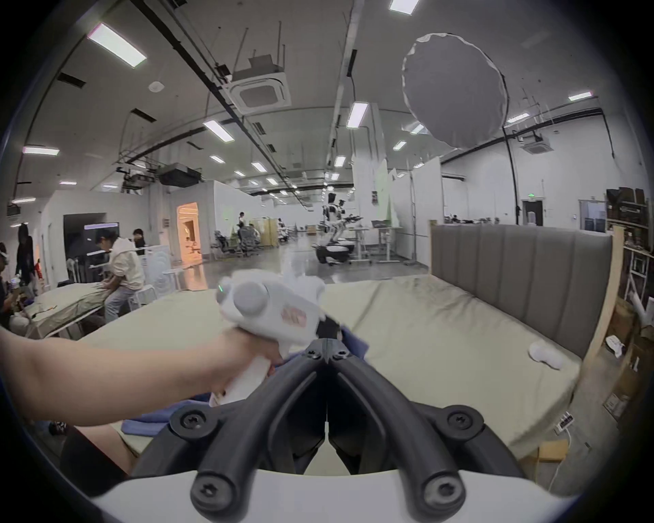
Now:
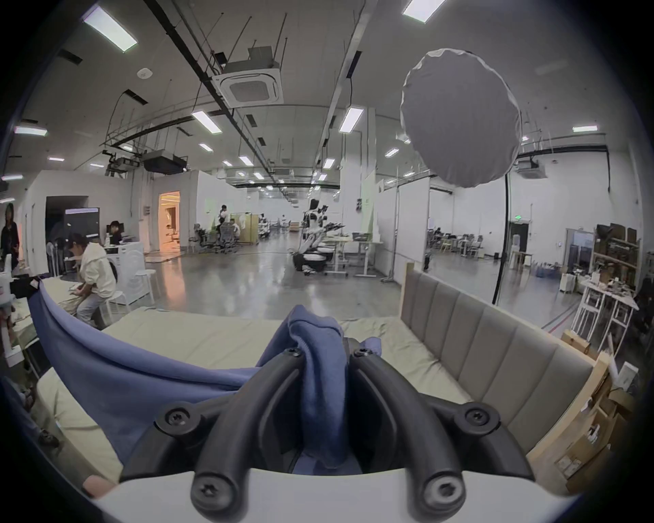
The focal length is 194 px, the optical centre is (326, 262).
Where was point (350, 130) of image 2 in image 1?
[357, 125]
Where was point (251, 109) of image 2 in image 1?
[259, 116]
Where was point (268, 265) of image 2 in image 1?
[290, 263]
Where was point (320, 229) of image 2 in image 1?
[339, 221]
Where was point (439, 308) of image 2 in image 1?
[466, 246]
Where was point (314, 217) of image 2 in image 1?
[333, 209]
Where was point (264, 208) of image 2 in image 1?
[280, 214]
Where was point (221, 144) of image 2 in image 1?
[232, 154]
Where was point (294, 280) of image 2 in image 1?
[319, 271]
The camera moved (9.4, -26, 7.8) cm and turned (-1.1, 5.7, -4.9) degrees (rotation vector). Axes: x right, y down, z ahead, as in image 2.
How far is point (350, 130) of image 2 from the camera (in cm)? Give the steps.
In image 1: (357, 125)
Lens distortion: too large to triangulate
Depth by eye ≈ 411.9 cm
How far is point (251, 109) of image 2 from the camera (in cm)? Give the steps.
In image 1: (259, 116)
Lens distortion: too large to triangulate
Depth by eye ≈ 516.2 cm
